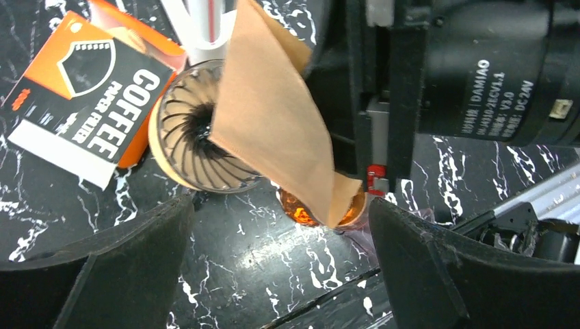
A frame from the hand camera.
1. i need the depth for the spot at (314, 124)
(Unit: cm) Answer in JSON.
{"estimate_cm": 15.0}
2. Find the depth of the spot at (274, 29). (Unit: cm) Answer in JSON.
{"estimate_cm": 13.6}
3. is the spot at (388, 31) closer than 5.7 cm to the camera
Answer in JSON.
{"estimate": false}
4. I want the one farther from the camera, the spot at (505, 54) or the spot at (550, 255). Answer in JSON.
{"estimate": "spot at (550, 255)"}
